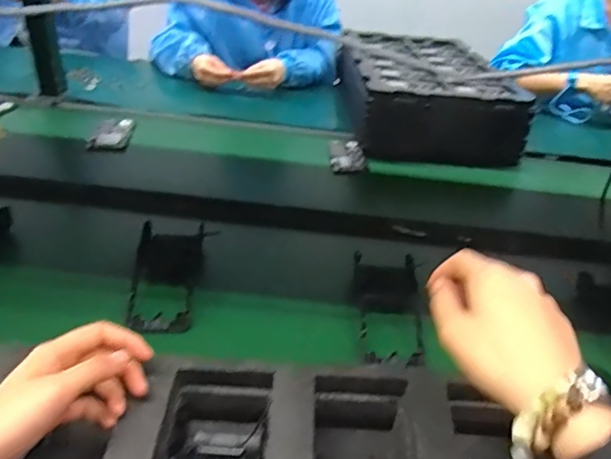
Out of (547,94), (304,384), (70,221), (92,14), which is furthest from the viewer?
(92,14)

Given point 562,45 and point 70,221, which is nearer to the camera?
point 70,221

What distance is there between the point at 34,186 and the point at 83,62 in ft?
2.22

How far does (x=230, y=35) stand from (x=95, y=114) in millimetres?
430

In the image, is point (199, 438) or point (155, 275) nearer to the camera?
point (199, 438)

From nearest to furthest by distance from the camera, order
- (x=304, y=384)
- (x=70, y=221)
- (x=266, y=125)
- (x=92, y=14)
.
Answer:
(x=304, y=384) < (x=70, y=221) < (x=266, y=125) < (x=92, y=14)

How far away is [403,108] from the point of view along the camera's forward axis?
0.98 m

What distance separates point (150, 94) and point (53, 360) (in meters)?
0.94

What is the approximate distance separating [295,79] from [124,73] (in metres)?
0.42

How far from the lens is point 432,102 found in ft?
3.20

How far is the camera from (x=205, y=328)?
0.61 m

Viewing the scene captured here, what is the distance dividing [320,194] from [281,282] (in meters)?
0.30

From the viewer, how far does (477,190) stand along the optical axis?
100.3cm

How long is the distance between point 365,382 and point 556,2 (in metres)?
1.24

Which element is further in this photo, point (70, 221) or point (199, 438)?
point (70, 221)

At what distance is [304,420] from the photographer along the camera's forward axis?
0.41 metres

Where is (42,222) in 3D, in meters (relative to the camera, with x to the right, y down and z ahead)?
(-0.377, -0.009, 0.777)

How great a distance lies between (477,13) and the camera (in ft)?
7.97

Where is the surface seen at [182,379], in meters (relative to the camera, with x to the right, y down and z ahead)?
(-0.105, 0.127, 0.454)

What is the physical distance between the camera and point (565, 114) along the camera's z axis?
125.6 cm

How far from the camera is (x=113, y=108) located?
112.5cm

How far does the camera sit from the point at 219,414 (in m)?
0.48

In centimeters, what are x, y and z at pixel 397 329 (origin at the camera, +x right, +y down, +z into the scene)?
(10.8, 11.6, 60.8)
